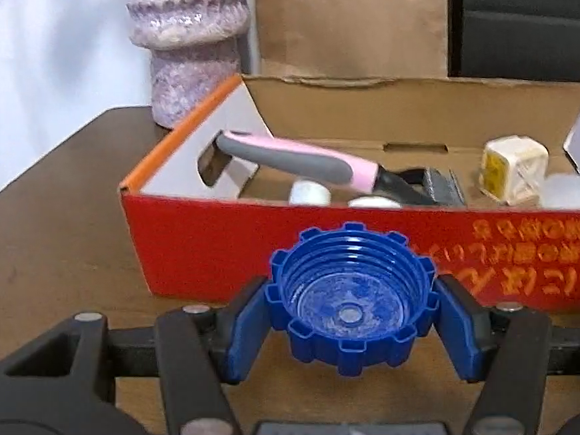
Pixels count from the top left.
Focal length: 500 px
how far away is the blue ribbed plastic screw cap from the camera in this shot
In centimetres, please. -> 15.1 centimeters
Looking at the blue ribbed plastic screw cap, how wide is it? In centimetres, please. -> 4.7 centimeters
